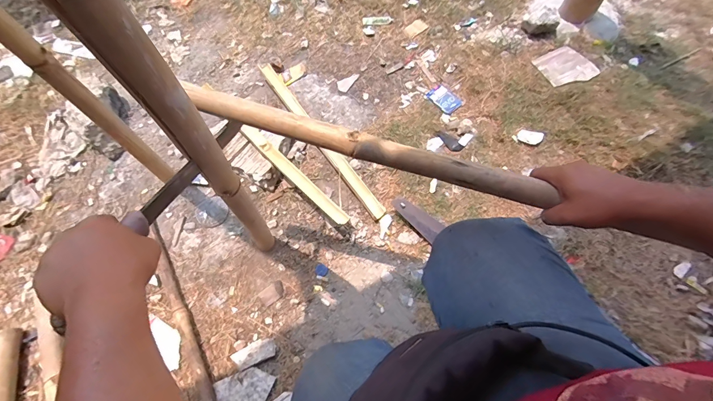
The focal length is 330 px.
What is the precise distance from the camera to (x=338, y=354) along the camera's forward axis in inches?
20.59

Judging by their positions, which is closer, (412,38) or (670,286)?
(670,286)

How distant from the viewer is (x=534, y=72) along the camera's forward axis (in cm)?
108.3

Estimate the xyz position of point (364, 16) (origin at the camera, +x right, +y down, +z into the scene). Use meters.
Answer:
(0.030, -0.694, 1.251)

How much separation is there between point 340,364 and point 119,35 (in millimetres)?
486

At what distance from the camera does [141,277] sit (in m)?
0.320

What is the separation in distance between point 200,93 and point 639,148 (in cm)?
113.1

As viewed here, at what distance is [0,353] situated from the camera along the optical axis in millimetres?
785

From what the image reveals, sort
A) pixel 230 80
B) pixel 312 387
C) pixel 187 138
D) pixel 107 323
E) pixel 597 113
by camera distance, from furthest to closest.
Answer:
pixel 230 80, pixel 597 113, pixel 312 387, pixel 187 138, pixel 107 323

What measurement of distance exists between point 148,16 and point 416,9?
1.041 meters

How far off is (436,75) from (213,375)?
1.091 meters

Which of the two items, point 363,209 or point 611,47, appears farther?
point 611,47

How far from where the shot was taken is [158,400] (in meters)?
0.256

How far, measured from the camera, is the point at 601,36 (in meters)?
1.115

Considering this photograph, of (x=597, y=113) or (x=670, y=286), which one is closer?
(x=670, y=286)

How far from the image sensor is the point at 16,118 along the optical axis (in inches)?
43.45

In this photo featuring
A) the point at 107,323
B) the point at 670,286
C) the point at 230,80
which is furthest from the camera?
the point at 230,80

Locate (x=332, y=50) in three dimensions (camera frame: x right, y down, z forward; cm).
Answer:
(-8.7, -54.8, 120.8)

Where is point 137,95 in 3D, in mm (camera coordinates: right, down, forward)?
(-227, -109, 341)

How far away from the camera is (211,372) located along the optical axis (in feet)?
2.529

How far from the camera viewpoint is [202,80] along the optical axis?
118.1cm

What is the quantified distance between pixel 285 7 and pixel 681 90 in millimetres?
1374

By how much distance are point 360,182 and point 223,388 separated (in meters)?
0.599
